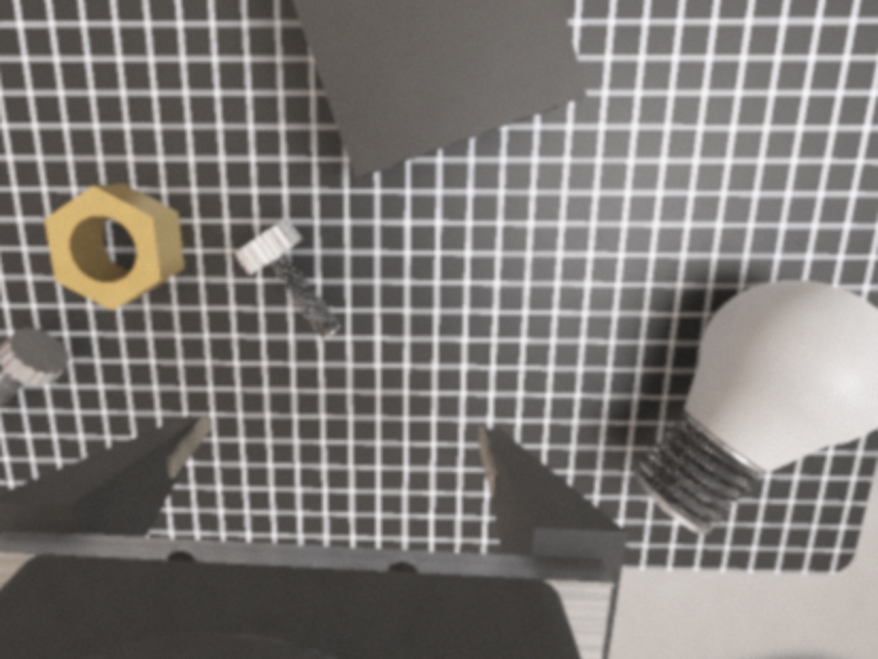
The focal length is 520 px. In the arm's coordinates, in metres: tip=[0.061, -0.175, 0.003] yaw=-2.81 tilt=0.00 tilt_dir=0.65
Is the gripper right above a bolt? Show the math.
Bolt: at (294, 281)
Going straight down, the gripper lands at: (358, 373)
Error right in the image ≈ -0.019 m
Error up in the image ≈ 0.034 m
Image right, in the arm's axes = (cos(yaw), sin(yaw)) = (cos(-2.81), sin(-2.81)) = (-0.946, -0.326)
Image up, in the arm's axes = (-sin(yaw), cos(yaw)) = (0.326, -0.946)
Move = error right × image right + error up × image up = -0.019 × (-0.946, -0.326) + 0.034 × (0.326, -0.946) = (0.029, -0.026) m
Target = tip + move = (0.061, -0.175) + (0.029, -0.026) = (0.090, -0.201) m
Distance to move = √(0.029² + (-0.026)²) = 0.039 m
Lined up (within 0.02 m)? 0.039 ≥ 0.02, so no
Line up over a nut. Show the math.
Nut: at (90, 254)
Going straight down, the gripper lands at: (358, 373)
Error right in the image ≈ -0.083 m
Error up in the image ≈ 0.040 m
Image right, in the arm's axes = (cos(yaw), sin(yaw)) = (cos(-2.81), sin(-2.81)) = (-0.946, -0.326)
Image up, in the arm's axes = (-sin(yaw), cos(yaw)) = (0.326, -0.946)
Move = error right × image right + error up × image up = -0.083 × (-0.946, -0.326) + 0.040 × (0.326, -0.946) = (0.092, -0.011) m
Target = tip + move = (0.061, -0.175) + (0.092, -0.011) = (0.153, -0.186) m
Distance to move = √(0.092² + (-0.011)²) = 0.093 m
Lined up to begin with (within 0.02 m)? 0.093 ≥ 0.02, so no
